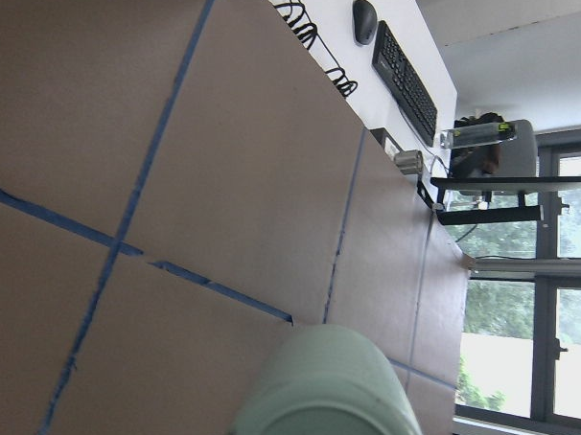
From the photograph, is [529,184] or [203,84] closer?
[203,84]

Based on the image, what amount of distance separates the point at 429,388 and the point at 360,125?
2.202ft

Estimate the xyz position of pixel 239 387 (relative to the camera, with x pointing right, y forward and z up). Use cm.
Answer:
(-6.4, 55.3, -21.1)

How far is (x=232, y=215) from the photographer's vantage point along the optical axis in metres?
0.554

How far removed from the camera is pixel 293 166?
0.663m

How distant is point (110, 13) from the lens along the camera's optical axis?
0.428 meters

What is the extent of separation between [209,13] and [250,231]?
0.885 ft

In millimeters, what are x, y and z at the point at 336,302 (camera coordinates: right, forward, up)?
(77, 749, -143)

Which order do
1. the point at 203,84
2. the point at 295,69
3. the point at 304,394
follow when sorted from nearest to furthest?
the point at 304,394 → the point at 203,84 → the point at 295,69

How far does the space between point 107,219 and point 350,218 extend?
47.2 centimetres

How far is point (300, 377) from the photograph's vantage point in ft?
0.447

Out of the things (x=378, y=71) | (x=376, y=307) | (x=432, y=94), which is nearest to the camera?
(x=376, y=307)

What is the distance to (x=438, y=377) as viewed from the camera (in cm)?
114.7

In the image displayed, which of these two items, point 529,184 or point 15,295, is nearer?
point 15,295

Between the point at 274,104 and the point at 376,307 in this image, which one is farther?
the point at 376,307

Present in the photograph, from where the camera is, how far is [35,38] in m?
0.372

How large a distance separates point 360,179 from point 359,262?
0.503 feet

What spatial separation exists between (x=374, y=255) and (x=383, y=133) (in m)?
0.282

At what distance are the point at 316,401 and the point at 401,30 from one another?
47.50 inches

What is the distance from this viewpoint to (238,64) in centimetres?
57.3

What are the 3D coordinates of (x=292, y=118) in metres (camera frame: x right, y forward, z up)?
(0.004, 0.665, 0.148)

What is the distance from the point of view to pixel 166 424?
462mm

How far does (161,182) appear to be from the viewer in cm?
46.8
